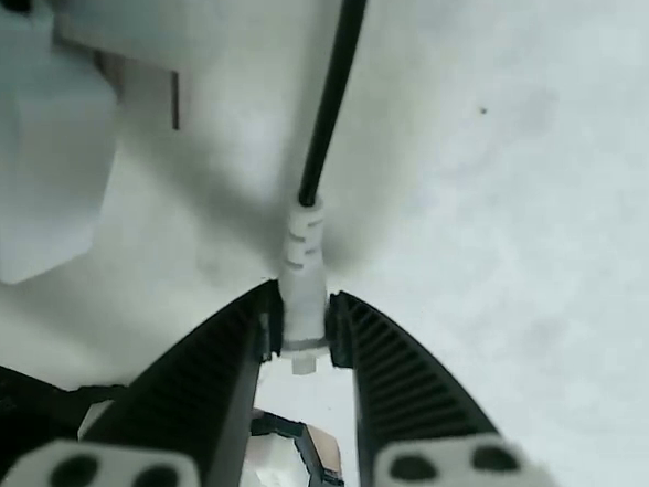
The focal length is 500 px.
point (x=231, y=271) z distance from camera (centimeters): 13.6
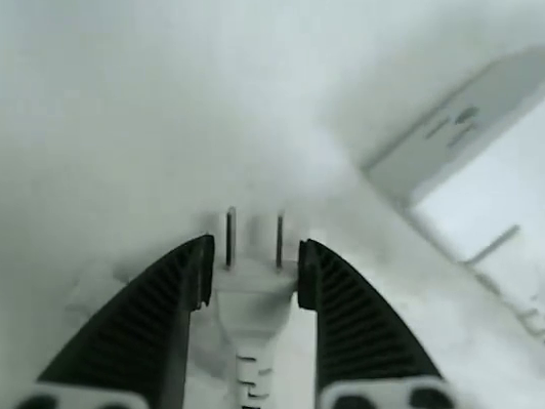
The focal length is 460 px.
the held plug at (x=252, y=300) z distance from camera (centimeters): 12.7
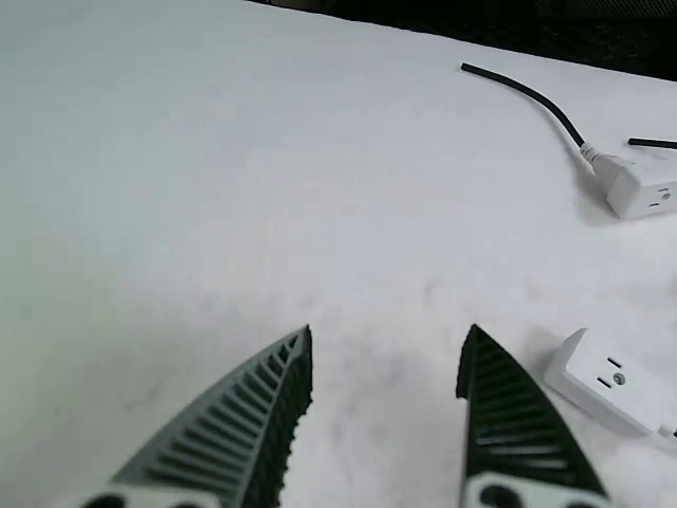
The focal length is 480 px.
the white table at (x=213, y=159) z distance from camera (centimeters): 28.1
